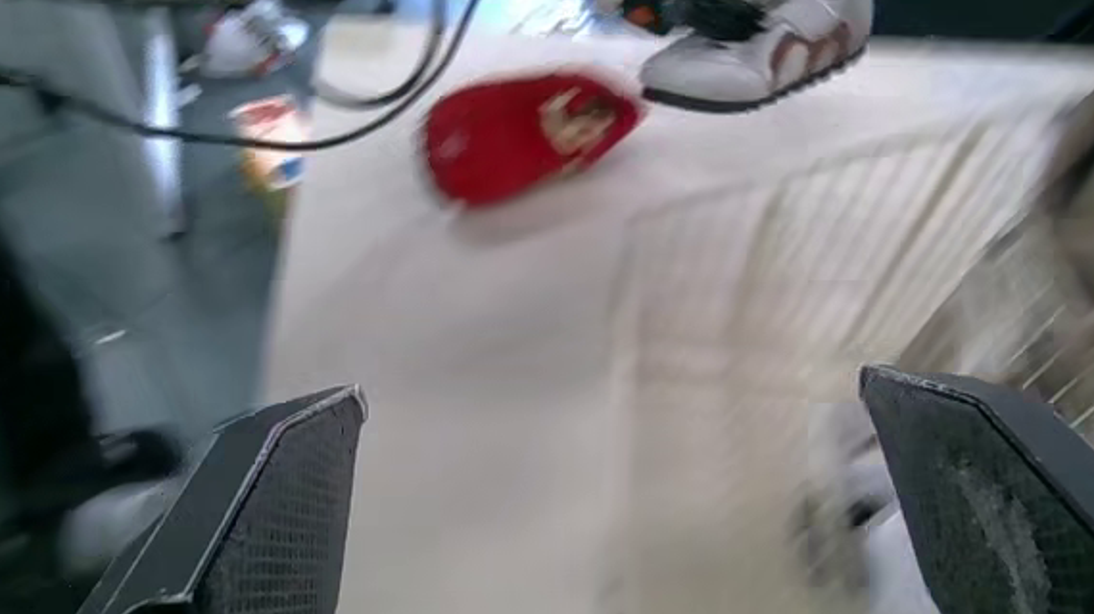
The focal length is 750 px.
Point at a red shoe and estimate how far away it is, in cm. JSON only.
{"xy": [499, 137], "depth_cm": 50.9}
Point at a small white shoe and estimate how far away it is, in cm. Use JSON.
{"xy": [816, 6], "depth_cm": 44.9}
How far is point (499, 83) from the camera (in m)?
0.524
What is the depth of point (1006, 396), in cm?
7.9
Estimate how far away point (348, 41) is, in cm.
63.9
